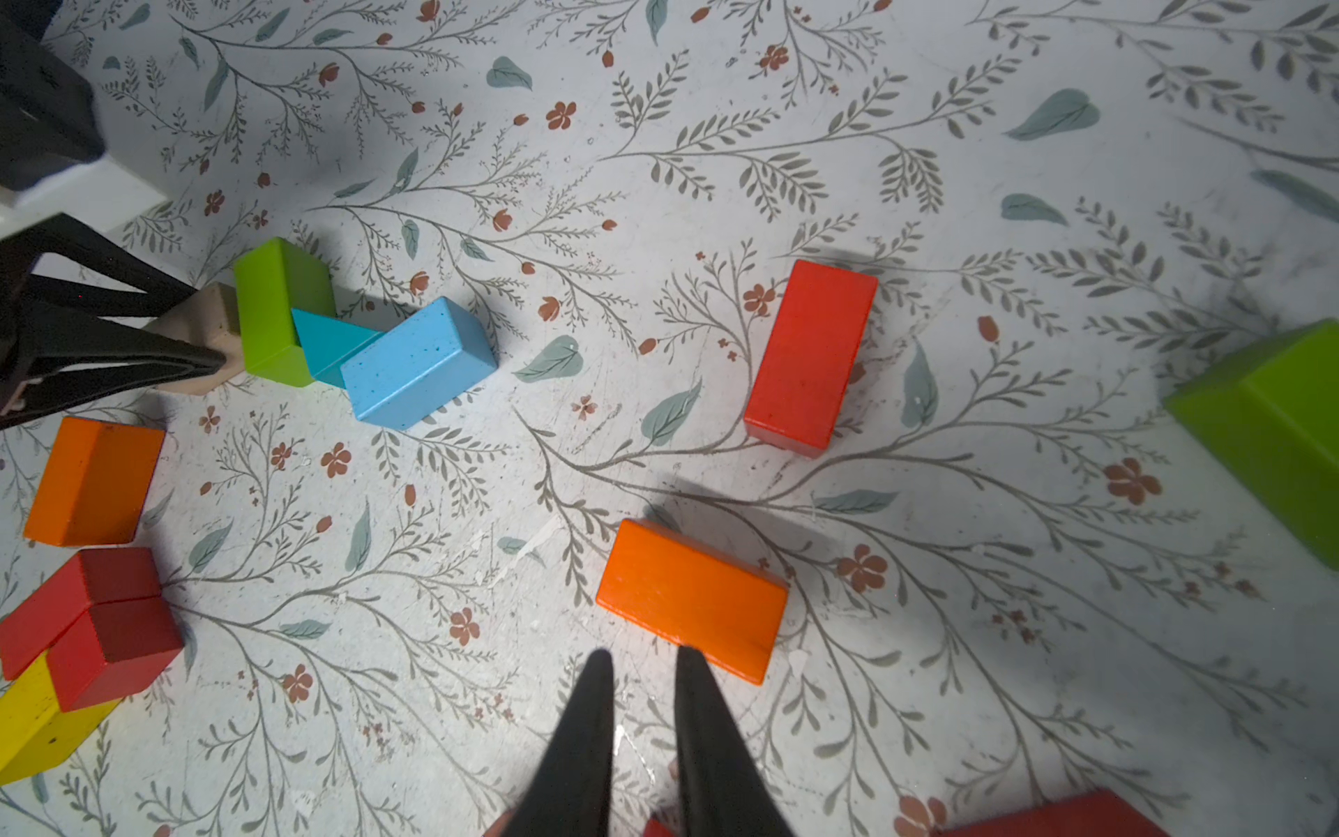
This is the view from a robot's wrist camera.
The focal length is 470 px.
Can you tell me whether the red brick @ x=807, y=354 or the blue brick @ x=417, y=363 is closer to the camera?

red brick

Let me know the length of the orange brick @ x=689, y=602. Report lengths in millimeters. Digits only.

60

